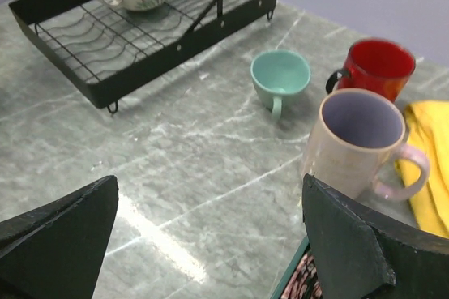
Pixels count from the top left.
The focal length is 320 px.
Prompt: If you extend the line from the red mug at (379, 66) through the teal mug at (280, 72) beyond the teal mug at (280, 72), does it keep heading right or left horizontally?
Response: left

Prompt: If a laser pointer held at the teal mug at (280, 72) put its dot on the red mug at (379, 66), in which direction across the image was it shining, right or left?
Response: right

Prompt: Using clock directions with 12 straight ahead, is the yellow cloth at (441, 125) nearer 9 o'clock or 3 o'clock for someone in front of the camera facing it?
Response: 9 o'clock

Prompt: With the gripper at the image centre, which of its sides is less likely to bump the yellow cloth at (441, 125), left or right?
Response: left

